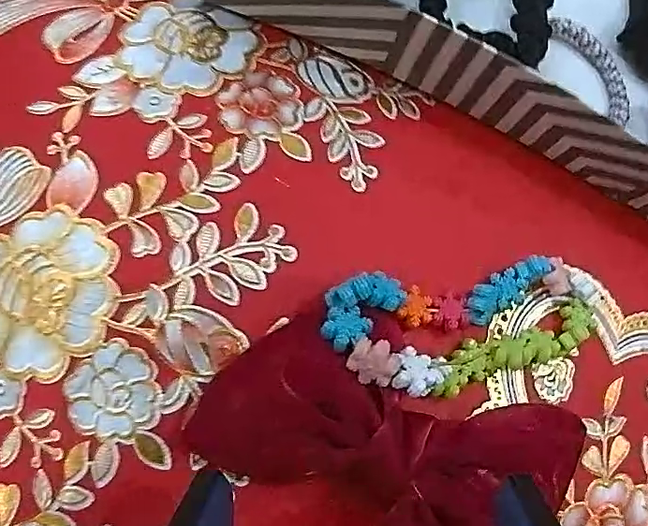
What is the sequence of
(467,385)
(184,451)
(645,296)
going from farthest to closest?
(645,296), (467,385), (184,451)

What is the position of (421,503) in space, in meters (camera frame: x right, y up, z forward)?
(0.025, -0.062, 0.140)

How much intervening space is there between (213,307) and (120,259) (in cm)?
3.2

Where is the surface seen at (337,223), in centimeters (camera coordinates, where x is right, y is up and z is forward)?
(0.4, 1.3, 18.2)

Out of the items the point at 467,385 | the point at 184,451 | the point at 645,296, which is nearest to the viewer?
the point at 184,451

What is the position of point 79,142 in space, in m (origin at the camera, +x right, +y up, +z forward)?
(-0.081, 0.042, 0.177)

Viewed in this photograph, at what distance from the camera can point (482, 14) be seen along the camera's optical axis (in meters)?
0.22

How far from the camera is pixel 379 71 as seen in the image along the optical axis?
205mm

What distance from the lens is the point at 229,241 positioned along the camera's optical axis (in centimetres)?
17.4

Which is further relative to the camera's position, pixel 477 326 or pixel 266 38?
pixel 266 38

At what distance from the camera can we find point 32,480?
14.2cm

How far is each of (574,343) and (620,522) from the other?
67mm

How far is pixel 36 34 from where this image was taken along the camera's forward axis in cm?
18.9

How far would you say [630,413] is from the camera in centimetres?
18.0

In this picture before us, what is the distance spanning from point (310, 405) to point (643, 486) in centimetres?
12.7

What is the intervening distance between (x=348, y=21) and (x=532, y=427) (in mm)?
139

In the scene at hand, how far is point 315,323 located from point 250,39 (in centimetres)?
11.0

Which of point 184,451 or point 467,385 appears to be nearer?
point 184,451

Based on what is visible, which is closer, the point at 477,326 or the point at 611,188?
the point at 477,326

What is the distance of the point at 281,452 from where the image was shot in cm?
14.3

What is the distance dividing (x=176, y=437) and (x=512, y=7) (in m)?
0.22

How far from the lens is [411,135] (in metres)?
0.20

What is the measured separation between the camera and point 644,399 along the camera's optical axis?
182 mm
